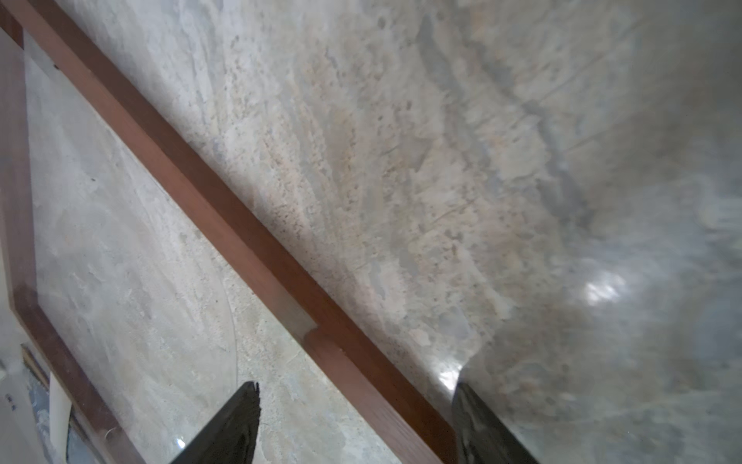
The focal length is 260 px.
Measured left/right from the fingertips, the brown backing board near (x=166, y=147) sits 88 mm to the left.
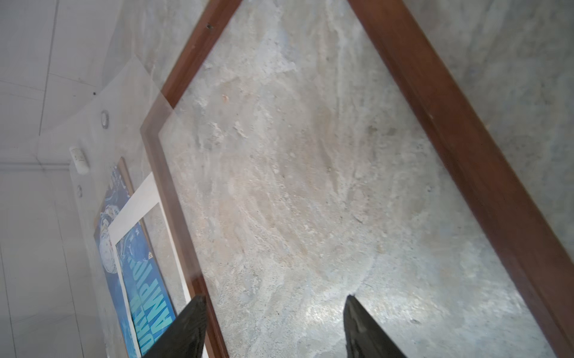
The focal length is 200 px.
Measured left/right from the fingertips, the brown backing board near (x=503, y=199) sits 125 mm to the right.
